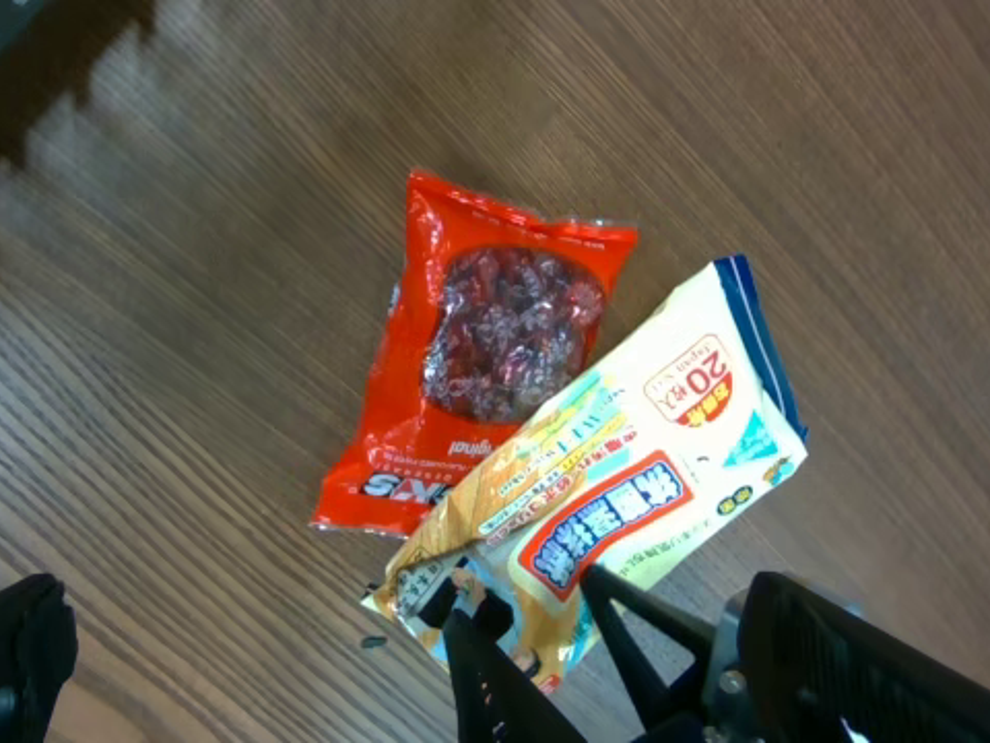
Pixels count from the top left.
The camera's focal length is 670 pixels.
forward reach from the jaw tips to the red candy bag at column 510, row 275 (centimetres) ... 19.5
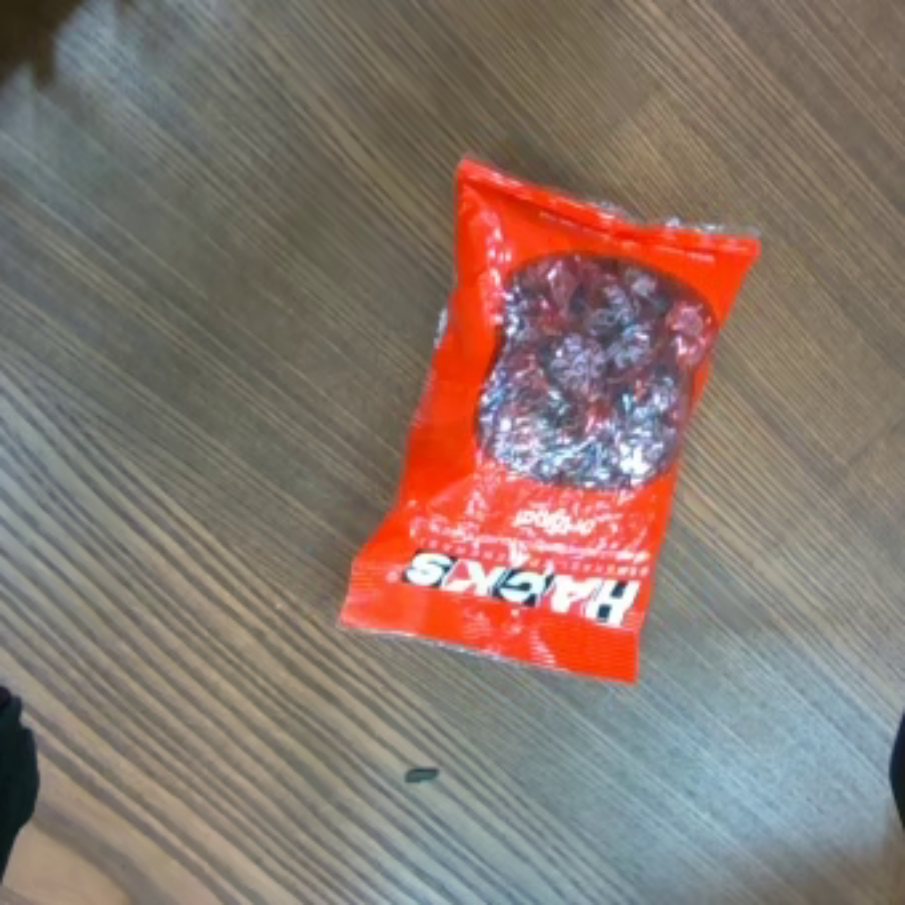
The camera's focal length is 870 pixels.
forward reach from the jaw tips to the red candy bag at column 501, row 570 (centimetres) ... 17.7
